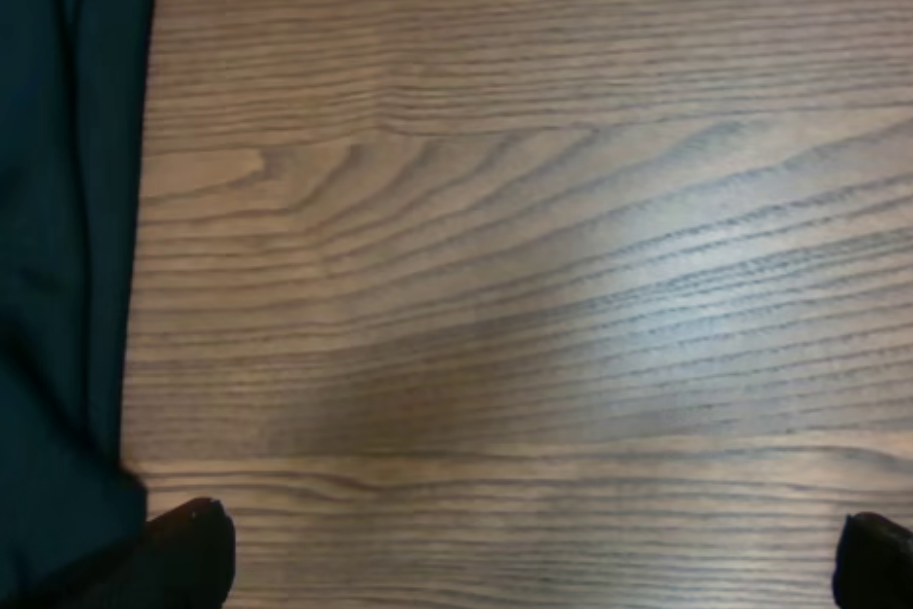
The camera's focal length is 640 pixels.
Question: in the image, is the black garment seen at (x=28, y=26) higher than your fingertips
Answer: yes

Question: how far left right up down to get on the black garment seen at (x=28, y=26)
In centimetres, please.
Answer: left: 19.9, up: 6.5

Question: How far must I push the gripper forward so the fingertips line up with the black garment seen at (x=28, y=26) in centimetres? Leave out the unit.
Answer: 19.7

